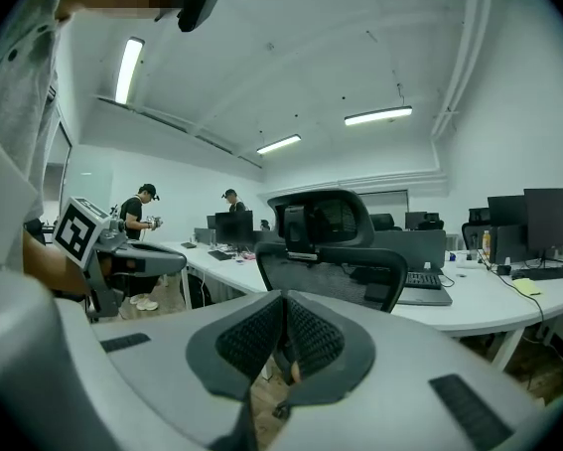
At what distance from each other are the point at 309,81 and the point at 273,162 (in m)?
3.040

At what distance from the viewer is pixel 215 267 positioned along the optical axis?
1.092 m

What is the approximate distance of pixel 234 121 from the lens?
10.023 feet

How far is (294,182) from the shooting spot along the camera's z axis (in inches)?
177.15

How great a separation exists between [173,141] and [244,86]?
2248mm

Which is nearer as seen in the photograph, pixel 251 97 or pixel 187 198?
pixel 251 97

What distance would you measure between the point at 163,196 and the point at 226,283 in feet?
10.191

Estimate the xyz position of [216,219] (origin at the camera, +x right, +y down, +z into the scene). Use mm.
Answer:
(-780, -72, 1727)

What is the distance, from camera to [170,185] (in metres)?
2.906

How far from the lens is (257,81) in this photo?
185.6cm

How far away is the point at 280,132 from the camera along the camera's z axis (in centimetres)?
354.3

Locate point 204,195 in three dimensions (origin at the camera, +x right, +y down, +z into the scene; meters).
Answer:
(-2.002, -0.762, 3.566)

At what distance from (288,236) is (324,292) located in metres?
0.221

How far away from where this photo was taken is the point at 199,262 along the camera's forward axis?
1.223 meters

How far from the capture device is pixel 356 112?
257.4 cm

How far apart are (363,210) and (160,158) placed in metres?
4.062

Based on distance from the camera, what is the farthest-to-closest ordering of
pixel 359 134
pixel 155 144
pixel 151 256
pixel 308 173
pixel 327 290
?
pixel 308 173 → pixel 359 134 → pixel 155 144 → pixel 327 290 → pixel 151 256

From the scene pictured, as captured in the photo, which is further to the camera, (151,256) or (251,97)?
(251,97)

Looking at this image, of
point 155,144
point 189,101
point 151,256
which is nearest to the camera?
point 151,256

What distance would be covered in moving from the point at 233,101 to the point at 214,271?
321.4 centimetres

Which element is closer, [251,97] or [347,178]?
[251,97]

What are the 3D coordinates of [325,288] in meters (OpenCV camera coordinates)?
(0.132, 0.194, 0.432)

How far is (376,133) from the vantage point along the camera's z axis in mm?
2938
